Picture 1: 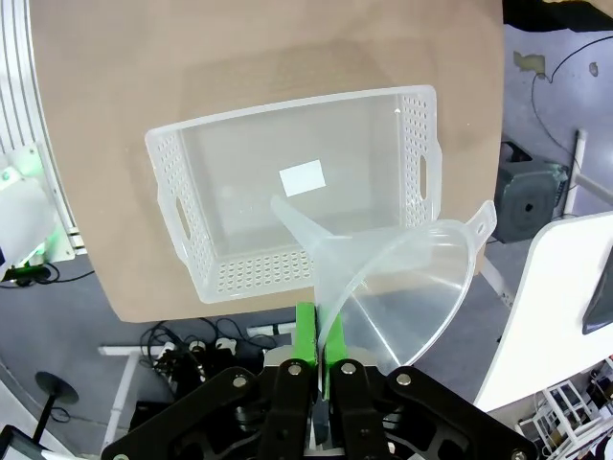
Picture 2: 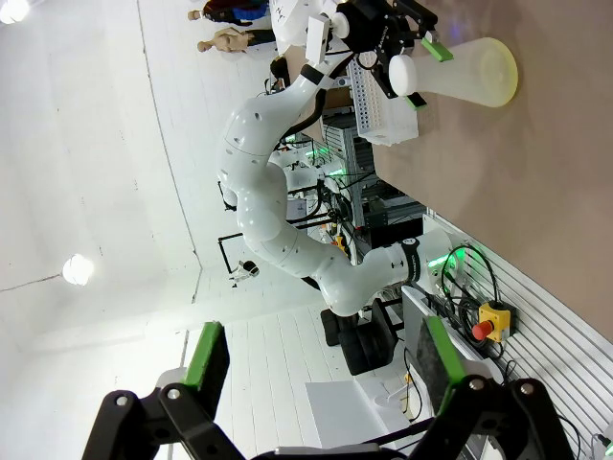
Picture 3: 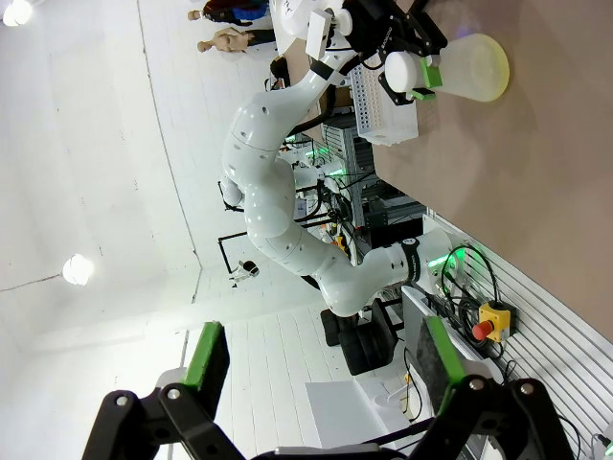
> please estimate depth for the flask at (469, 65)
38.1 cm
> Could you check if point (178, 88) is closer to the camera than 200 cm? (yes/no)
no
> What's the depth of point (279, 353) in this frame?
331.1 cm
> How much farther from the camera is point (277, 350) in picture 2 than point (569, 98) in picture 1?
208.7 cm
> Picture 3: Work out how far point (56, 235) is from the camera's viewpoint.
415.5 cm
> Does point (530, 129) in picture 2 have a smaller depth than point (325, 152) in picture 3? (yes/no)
yes
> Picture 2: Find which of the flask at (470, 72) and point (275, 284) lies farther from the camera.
point (275, 284)
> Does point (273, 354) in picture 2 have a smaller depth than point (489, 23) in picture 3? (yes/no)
no
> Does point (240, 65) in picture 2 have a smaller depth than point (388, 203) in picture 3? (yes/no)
no
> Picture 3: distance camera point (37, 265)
419.3 cm
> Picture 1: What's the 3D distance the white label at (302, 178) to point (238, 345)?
148.3 cm
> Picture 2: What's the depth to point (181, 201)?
452.0 cm
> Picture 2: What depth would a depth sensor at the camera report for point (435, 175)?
69.6 cm
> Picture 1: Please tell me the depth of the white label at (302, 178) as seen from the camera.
41.7 cm
